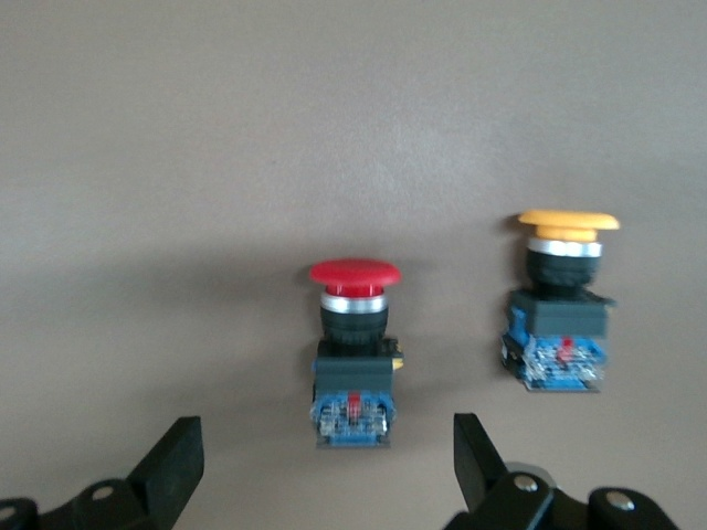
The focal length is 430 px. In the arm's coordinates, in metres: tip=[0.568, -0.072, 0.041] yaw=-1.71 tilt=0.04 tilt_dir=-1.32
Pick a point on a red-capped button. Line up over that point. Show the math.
Red-capped button: pixel (354, 343)
Where the gripper would land: (328, 405)
Gap right in the picture ≈ 0.012 m
Gap up in the picture ≈ 0.026 m
Picture right, in the arm's axes = (cos(yaw), sin(yaw)) = (cos(-1.71), sin(-1.71)) = (-0.139, -0.990)
Picture up, in the arm's axes = (-sin(yaw), cos(yaw)) = (0.990, -0.139)
Move = gap right × picture right + gap up × picture up = 0.012 × (-0.139, -0.990) + 0.026 × (0.990, -0.139) = (0.024, -0.015) m
Target = tip + move = (0.568, -0.072) + (0.024, -0.015) = (0.592, -0.087) m
Length of the move = √(0.024² + (-0.015)²) = 0.028 m
Lined up before moving (within 0.02 m)? 0.028 ≥ 0.02, so no
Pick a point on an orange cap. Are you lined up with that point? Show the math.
Orange cap: pixel (568, 221)
Where the gripper would land: (328, 405)
Gap right in the picture ≈ 0.100 m
Gap up in the picture ≈ 0.076 m
Picture right, in the arm's axes = (cos(yaw), sin(yaw)) = (cos(-1.71), sin(-1.71)) = (-0.139, -0.990)
Picture up, in the arm's axes = (-sin(yaw), cos(yaw)) = (0.990, -0.139)
Move = gap right × picture right + gap up × picture up = 0.100 × (-0.139, -0.990) + 0.076 × (0.990, -0.139) = (0.061, -0.110) m
Target = tip + move = (0.568, -0.072) + (0.061, -0.110) = (0.629, -0.182) m
Length of the move = √(0.061² + (-0.110)²) = 0.126 m
Lined up (within 0.02 m)? 0.126 ≥ 0.02, so no
